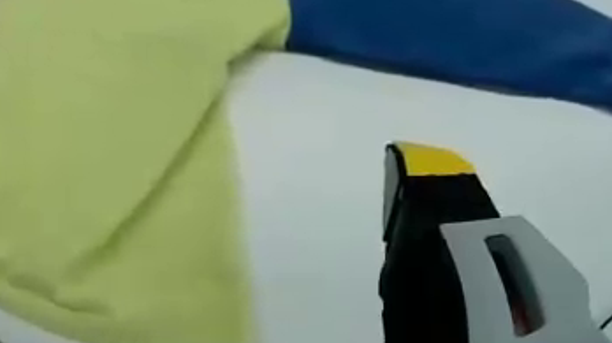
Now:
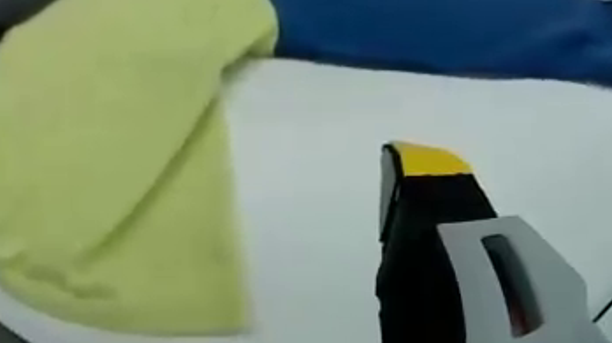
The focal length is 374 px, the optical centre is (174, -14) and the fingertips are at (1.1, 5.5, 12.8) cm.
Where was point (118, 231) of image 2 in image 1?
[117, 235]
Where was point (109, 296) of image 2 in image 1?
[103, 312]
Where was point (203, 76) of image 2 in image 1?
[206, 68]
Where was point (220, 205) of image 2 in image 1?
[224, 217]
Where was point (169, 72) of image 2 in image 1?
[167, 61]
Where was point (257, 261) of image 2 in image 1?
[262, 278]
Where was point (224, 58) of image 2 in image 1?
[230, 50]
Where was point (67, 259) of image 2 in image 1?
[60, 266]
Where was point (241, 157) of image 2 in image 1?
[247, 162]
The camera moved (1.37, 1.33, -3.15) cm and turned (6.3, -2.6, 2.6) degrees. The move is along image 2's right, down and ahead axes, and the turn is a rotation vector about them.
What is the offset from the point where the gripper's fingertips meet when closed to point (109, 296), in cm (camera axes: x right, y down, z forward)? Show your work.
Same point in image 1: (103, 312)
Lens distortion: too large to triangulate
Estimated depth ≈ 16.1 cm
Right of the camera ≈ -3.8 cm
Down from the camera ≈ 18.2 cm
Offset = (right, down, depth) - fingertips = (-3.8, 18.2, 16.1) - (1.1, 5.5, 12.8) = (-4.9, 12.7, 3.3) cm
Is that point where the fingertips would close? no
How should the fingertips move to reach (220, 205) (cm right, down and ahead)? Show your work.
Same point in image 1: (224, 217)
Lens distortion: large, but it mostly cancels out here
With the camera's turn undone = (224, 217) rotated by (-6.3, 2.6, -2.6) degrees = (258, 277)
Shift in y = 277 - 205 = 72 px
Pixels from centre = 277 - (-14) = 291 px
Depth = (focal length * move down - pixels from centre * move ahead) / shift = (374 * 1.33 - 291 * (-3.15)) / 72 = (497.42 - (-916.65)) / 72 = 1414.07 / 72 = 19.6 cm
Right of the camera ≈ 2.8 cm
Down from the camera ≈ 13.1 cm
Offset = (right, down, depth) - fingertips = (2.8, 13.1, 19.6) - (1.1, 5.5, 12.8) = (1.7, 7.6, 6.8) cm
Is that point where the fingertips would close? no
